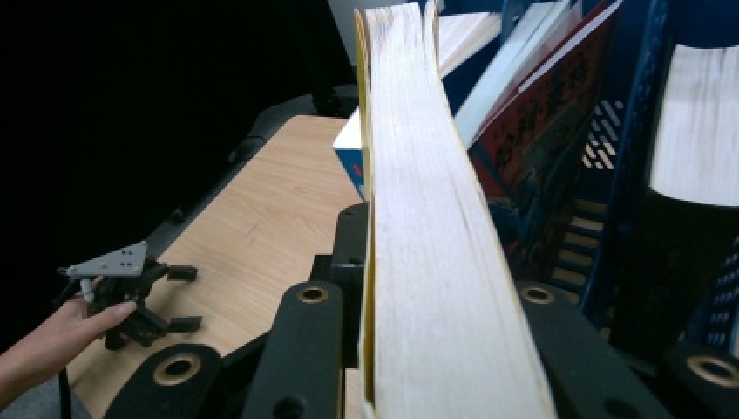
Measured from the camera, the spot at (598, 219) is 415 mm away.
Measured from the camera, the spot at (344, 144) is 245 mm away.
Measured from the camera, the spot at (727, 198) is 172 mm away.
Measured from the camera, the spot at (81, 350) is 444 mm away.
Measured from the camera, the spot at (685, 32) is 268 mm away.
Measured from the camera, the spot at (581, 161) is 383 mm away.
